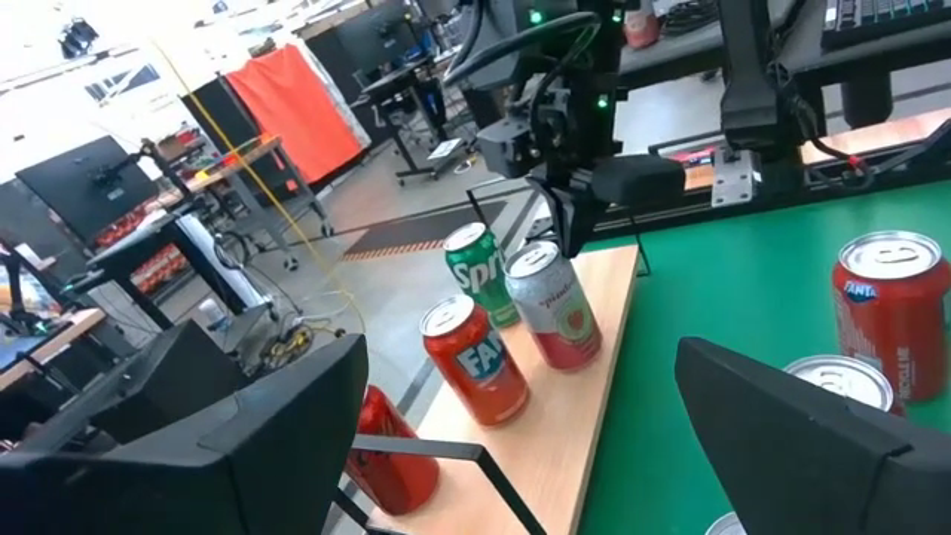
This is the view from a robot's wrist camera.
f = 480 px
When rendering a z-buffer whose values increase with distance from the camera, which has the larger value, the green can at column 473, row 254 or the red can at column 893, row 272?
the green can

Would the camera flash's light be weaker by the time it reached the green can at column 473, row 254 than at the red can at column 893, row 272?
yes

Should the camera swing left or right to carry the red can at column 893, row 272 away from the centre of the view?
left

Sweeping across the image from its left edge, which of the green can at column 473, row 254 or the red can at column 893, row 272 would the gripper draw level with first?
the green can

